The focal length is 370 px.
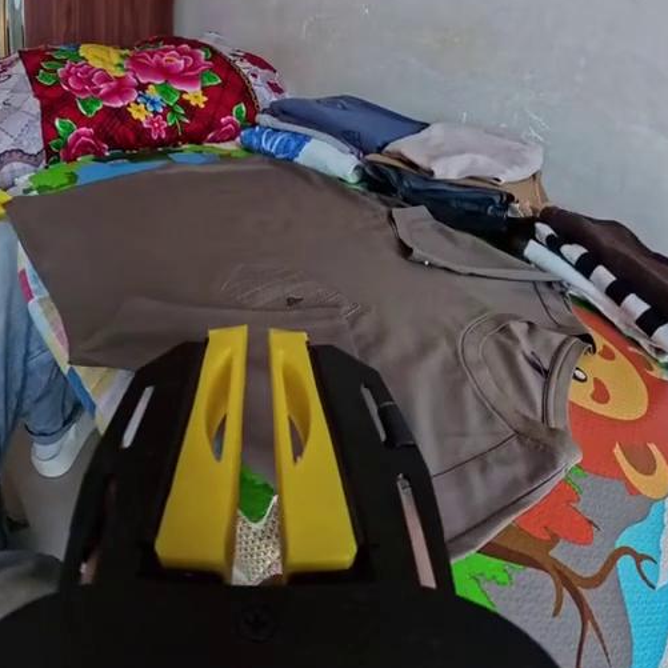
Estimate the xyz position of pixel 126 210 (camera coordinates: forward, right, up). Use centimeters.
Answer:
(58.7, -36.7, 22.8)

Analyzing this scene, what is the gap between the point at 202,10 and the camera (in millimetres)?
1375

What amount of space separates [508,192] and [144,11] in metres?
1.89

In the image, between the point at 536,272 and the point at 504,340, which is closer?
the point at 504,340

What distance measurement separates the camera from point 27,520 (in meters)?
0.68

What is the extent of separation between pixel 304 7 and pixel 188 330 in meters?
1.47

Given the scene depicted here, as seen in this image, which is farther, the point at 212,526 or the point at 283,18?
the point at 283,18

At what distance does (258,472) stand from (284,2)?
1.69 meters

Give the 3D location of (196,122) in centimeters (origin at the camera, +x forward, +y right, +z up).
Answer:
(103.8, -41.2, 68.3)

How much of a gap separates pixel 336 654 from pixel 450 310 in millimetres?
485

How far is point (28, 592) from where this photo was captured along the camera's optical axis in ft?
0.88

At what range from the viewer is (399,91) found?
1.12 m

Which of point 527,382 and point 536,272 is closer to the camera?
point 527,382

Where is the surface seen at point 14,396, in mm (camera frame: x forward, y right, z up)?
(517, -576, -117)

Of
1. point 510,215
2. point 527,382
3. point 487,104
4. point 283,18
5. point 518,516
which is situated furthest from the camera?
point 283,18

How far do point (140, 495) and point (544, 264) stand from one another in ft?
2.54

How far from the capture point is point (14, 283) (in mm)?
506

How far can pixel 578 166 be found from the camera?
35.80 inches

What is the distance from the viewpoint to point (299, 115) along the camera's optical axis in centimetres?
100.4

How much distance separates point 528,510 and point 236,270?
1.390 feet

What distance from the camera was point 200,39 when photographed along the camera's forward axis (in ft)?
4.16

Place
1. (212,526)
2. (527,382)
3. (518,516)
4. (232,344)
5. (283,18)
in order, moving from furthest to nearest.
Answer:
1. (283,18)
2. (527,382)
3. (518,516)
4. (232,344)
5. (212,526)

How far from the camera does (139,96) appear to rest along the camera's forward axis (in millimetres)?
915
